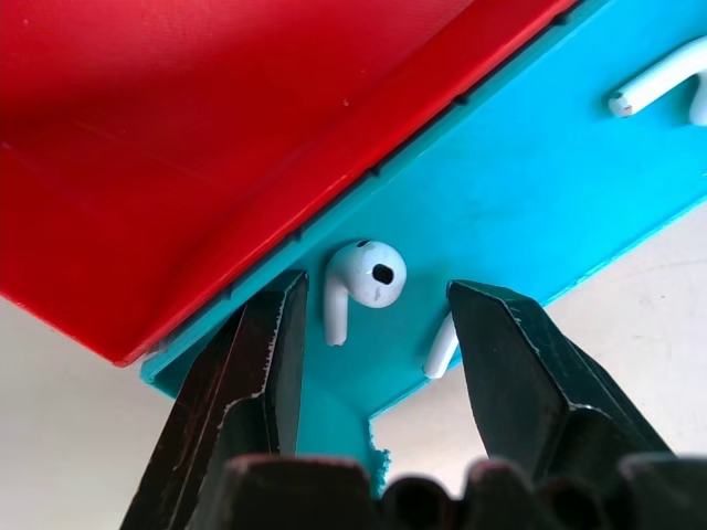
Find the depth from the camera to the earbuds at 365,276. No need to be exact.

9cm

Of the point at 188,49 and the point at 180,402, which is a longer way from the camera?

the point at 188,49

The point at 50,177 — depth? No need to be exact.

9cm

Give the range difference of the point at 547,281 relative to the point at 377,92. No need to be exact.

2cm

